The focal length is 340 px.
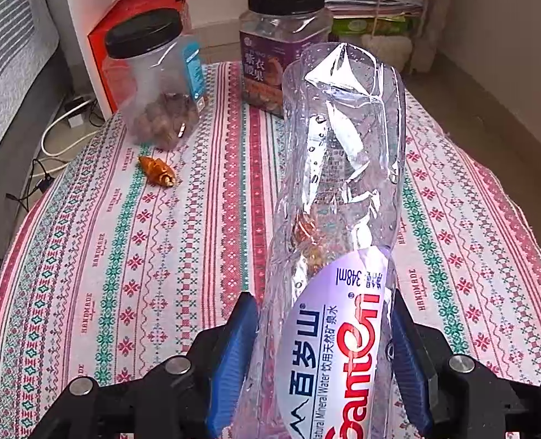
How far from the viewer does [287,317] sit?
93 millimetres

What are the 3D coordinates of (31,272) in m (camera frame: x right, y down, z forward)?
(-0.283, 0.061, 0.320)

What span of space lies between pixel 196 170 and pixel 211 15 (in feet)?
3.286

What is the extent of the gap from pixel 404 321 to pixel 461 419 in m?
0.040

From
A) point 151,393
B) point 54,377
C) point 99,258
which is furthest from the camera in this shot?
point 99,258

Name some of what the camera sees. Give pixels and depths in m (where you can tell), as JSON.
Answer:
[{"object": "small orange scrap", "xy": [157, 171], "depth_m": 0.376}, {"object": "crushed clear plastic water bottle", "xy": [332, 250]}, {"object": "purple label", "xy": [285, 48], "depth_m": 0.357}, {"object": "table", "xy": [464, 228], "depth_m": 0.318}]

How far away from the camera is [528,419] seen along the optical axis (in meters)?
0.053

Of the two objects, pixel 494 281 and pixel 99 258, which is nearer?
pixel 494 281

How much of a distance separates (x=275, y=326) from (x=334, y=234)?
32 millimetres

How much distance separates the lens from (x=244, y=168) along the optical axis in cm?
38.9

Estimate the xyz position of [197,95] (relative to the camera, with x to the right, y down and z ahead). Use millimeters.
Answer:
(-99, -159, 413)

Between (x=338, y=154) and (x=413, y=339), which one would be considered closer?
(x=413, y=339)

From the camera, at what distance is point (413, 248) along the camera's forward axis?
0.311 metres

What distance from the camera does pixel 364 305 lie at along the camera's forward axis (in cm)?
9.0

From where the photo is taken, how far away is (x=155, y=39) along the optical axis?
310 mm

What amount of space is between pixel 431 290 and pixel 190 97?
1.163 ft

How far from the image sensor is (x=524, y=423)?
0.174ft

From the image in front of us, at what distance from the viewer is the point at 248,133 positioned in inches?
16.85
